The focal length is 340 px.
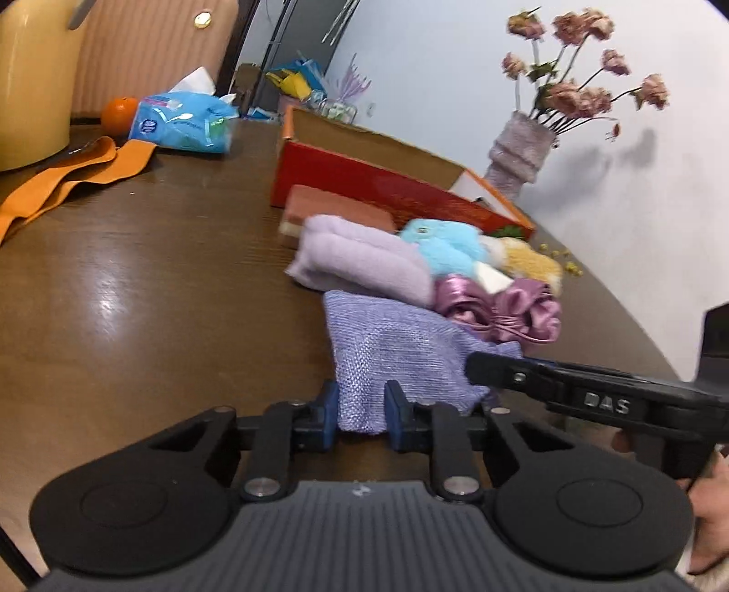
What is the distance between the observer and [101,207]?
216 millimetres

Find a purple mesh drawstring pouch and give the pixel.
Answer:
(401, 355)

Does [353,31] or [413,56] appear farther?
[353,31]

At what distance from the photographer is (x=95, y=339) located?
139mm

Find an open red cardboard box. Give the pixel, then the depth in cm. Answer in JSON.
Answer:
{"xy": [377, 181], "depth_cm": 30.4}

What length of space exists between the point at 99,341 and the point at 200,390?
0.213ft

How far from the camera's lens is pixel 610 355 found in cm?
38.3

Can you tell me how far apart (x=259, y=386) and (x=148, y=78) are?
0.473 m

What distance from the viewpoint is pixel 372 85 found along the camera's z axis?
1770 mm

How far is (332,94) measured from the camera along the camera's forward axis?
7.486 feet

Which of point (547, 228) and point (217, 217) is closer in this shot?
point (217, 217)

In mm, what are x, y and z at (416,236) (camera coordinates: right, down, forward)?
(48, -60, 300)

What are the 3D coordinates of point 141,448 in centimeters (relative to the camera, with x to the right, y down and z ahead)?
(-5.2, 3.4, 6.3)

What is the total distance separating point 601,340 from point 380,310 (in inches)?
15.82

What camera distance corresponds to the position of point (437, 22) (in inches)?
48.65

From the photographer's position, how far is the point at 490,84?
3.339ft

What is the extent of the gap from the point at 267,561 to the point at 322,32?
3.202 meters

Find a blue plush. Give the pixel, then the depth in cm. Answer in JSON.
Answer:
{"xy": [442, 246], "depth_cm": 28.6}

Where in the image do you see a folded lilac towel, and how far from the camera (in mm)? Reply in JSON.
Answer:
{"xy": [359, 264], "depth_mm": 218}

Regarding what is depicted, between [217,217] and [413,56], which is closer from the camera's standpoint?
[217,217]

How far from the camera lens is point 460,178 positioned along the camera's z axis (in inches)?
21.81
